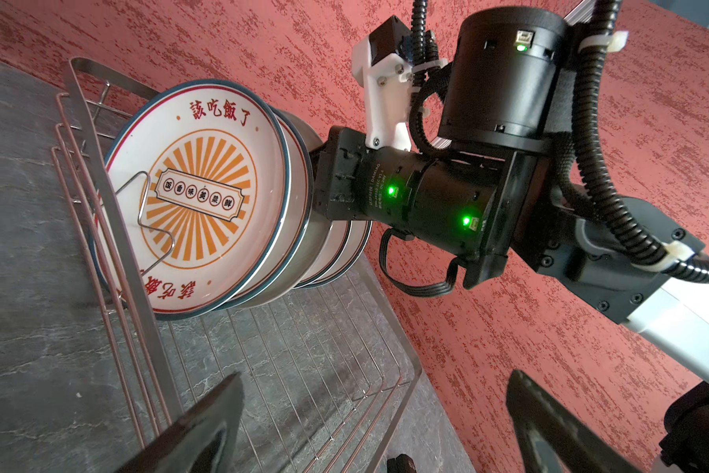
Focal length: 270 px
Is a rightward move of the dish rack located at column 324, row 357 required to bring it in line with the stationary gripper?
yes
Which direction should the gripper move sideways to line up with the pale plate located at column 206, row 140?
left
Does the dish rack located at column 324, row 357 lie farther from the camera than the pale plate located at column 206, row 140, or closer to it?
farther
